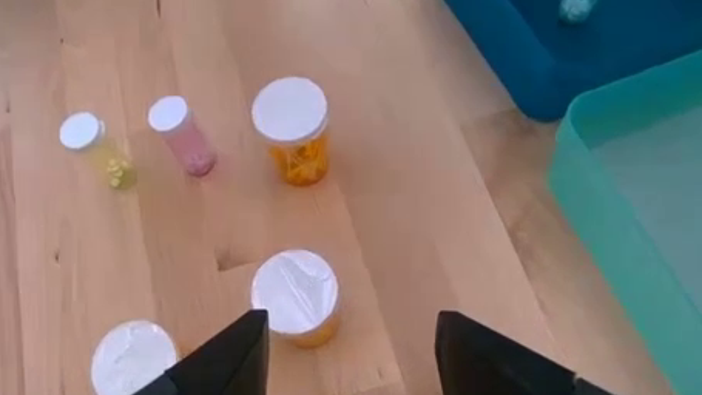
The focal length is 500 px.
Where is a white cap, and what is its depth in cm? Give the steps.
Position in the image: (289, 111)
Opposite edges: (252, 109), (326, 109)
Size in pixels = 326 - 252 = 74 px
Real size ~ 4.4 cm
Distance = focal length * real size / size in pixels = 500 * 4.4 / 74 = 29.7 cm
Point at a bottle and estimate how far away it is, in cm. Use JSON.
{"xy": [84, 136], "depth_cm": 31.4}
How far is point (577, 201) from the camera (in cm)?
30.2
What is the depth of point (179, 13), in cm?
42.3
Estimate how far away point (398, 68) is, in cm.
38.1
